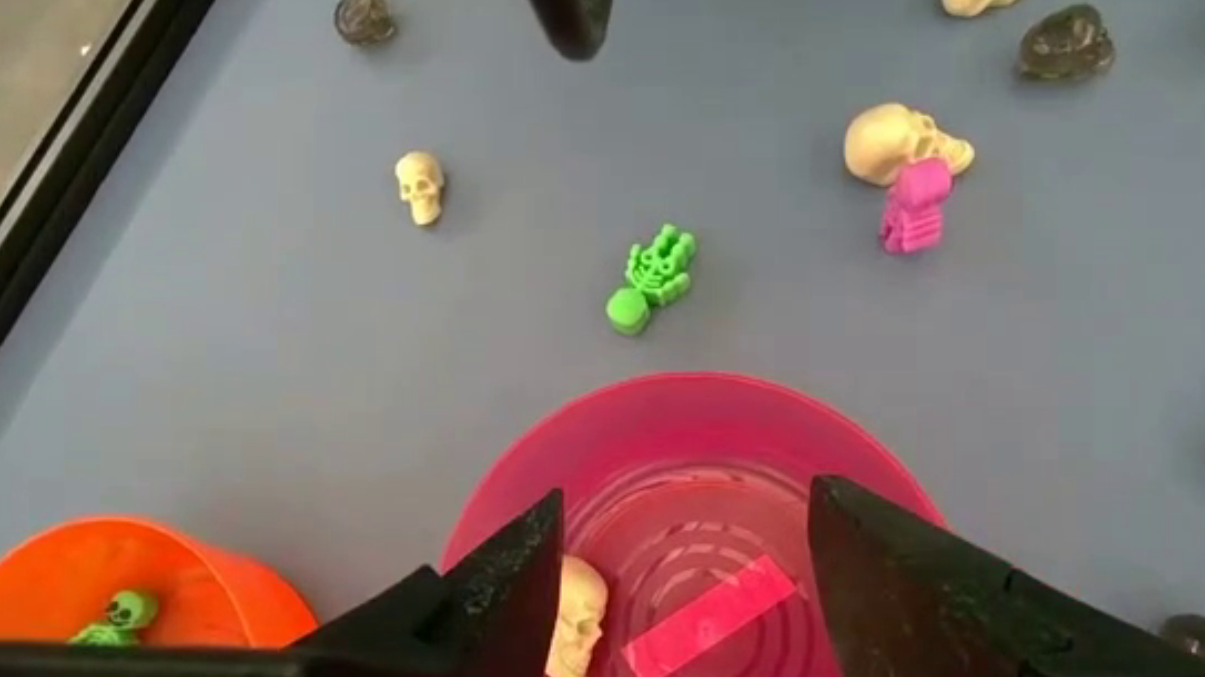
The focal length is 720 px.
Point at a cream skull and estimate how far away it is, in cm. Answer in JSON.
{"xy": [895, 136], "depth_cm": 19.6}
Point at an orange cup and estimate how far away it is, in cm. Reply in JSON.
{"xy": [76, 556], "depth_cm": 20.9}
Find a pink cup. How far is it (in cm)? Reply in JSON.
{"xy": [682, 456], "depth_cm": 20.1}
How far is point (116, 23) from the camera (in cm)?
29.1
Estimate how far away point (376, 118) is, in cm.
26.6
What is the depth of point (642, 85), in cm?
24.1
